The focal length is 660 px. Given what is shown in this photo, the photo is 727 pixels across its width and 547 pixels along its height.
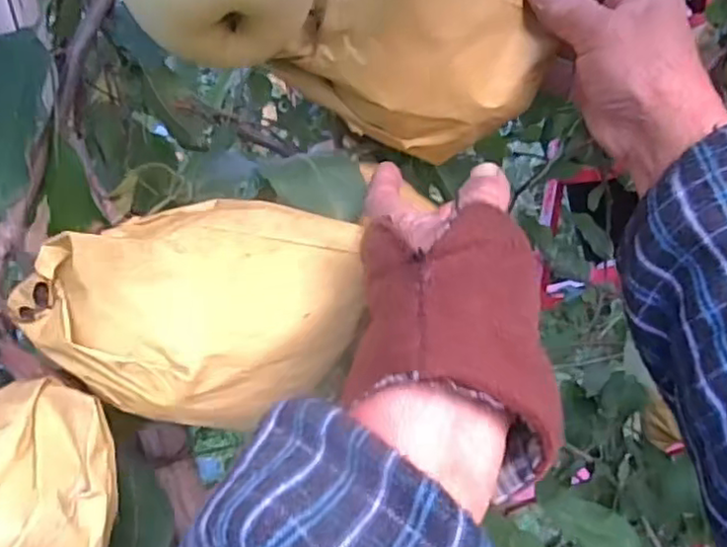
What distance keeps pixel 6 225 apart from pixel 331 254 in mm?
133

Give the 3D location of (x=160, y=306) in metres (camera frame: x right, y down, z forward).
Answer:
(-0.072, 0.011, 0.240)

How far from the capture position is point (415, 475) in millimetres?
181

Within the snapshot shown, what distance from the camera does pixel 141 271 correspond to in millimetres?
236

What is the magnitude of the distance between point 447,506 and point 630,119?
0.620ft

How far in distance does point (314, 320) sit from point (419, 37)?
0.434 ft

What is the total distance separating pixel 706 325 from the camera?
229 millimetres

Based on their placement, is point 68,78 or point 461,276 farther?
point 68,78

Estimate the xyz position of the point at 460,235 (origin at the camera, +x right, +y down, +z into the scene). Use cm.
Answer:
(3.2, -1.3, 21.6)

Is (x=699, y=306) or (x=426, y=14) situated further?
(x=426, y=14)

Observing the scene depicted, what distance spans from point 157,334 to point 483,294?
11.8 cm

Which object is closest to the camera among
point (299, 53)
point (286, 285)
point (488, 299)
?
point (488, 299)

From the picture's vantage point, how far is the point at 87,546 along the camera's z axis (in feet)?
0.79

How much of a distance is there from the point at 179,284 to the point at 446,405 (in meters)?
0.10

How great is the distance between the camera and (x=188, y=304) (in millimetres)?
242

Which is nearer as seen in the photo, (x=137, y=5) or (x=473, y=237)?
(x=473, y=237)

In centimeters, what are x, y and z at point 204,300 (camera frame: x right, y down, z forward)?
(-5.8, 1.0, 24.5)

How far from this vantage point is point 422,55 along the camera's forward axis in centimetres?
29.3

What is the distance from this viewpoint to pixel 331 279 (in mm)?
273

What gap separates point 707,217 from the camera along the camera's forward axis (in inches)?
8.91

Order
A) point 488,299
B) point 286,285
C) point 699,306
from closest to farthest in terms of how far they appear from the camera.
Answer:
point 488,299 → point 699,306 → point 286,285

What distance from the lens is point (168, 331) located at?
0.24 metres

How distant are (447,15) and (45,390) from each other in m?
0.23
